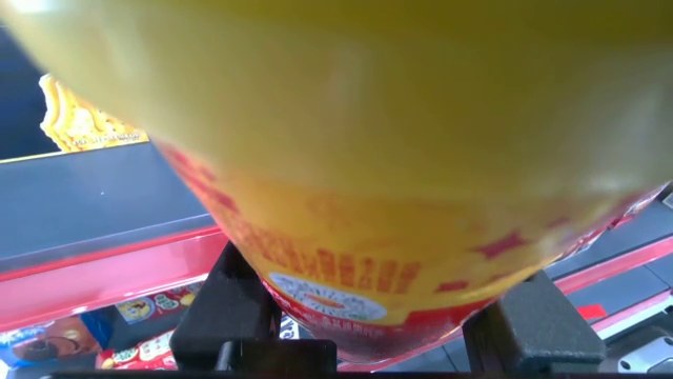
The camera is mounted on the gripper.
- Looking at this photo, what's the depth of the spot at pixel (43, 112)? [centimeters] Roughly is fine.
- 26 cm
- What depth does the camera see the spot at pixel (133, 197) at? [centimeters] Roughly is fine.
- 26 cm
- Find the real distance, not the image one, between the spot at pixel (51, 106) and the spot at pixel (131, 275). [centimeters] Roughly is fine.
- 15 cm
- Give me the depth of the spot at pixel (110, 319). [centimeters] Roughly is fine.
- 49 cm
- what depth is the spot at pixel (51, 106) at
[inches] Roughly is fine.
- 10 in
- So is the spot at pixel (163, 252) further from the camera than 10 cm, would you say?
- yes
